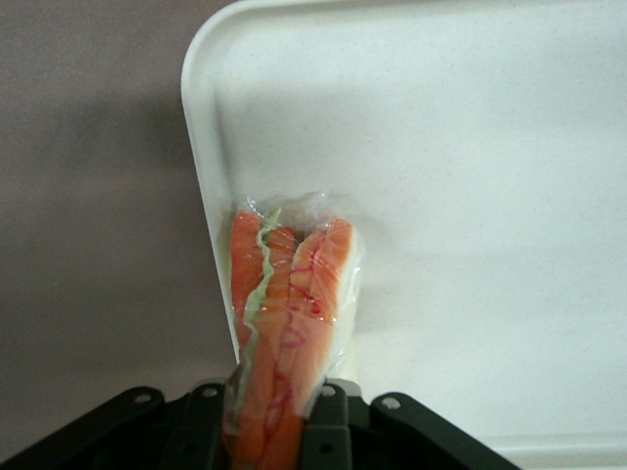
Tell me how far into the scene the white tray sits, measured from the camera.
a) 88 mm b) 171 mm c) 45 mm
b
